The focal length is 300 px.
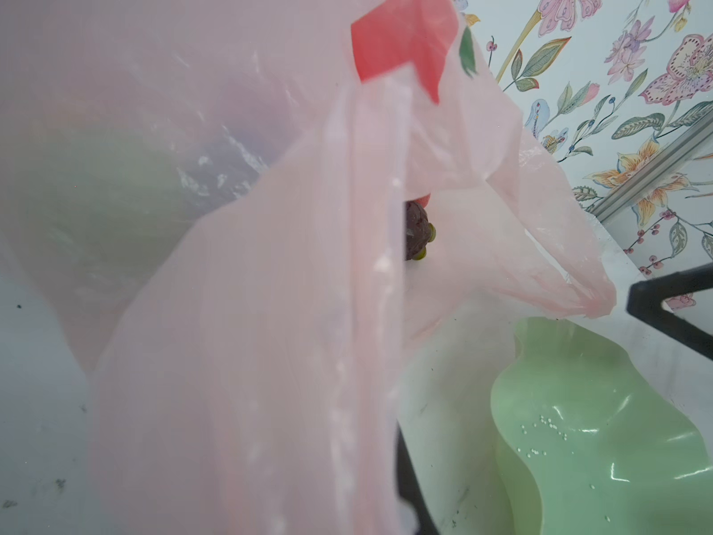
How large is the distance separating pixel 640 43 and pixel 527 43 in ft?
0.705

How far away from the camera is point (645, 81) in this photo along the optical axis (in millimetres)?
530

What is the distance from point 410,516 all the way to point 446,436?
0.577ft

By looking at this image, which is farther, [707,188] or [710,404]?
[707,188]

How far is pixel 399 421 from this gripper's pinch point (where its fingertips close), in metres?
0.121

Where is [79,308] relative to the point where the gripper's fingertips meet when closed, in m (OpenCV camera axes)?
(-0.152, -0.029, 0.076)

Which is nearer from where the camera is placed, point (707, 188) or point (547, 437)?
point (547, 437)

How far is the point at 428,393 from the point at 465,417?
0.034 m

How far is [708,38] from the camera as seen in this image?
1.565 feet

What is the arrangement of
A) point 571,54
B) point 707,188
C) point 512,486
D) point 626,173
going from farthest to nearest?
1. point 626,173
2. point 707,188
3. point 571,54
4. point 512,486

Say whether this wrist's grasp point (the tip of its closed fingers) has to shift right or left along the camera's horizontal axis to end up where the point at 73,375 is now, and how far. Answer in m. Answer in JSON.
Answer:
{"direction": "left", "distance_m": 0.140}

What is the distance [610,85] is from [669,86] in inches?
5.09

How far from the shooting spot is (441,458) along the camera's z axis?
7.90 inches

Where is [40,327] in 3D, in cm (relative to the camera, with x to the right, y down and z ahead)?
(-15.3, 2.7, 16.1)

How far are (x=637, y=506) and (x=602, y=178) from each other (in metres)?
0.718

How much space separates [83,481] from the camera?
0.137 meters

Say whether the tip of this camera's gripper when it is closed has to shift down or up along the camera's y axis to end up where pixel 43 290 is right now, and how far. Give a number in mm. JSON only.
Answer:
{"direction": "up", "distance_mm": 38}

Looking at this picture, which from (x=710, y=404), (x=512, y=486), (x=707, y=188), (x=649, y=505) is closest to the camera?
(x=512, y=486)

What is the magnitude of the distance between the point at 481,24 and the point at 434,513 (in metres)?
0.584

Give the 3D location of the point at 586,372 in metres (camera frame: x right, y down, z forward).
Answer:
(0.205, 0.087, 0.251)

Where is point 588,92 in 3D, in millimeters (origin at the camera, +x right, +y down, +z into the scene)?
(456, -319, 542)

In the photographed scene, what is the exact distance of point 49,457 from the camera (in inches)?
5.41

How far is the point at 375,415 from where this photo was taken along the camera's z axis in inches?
4.91

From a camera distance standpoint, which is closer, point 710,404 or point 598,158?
point 710,404

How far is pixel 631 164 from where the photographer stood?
66.4 cm

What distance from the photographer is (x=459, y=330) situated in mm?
277

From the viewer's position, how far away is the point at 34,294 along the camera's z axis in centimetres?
16.7
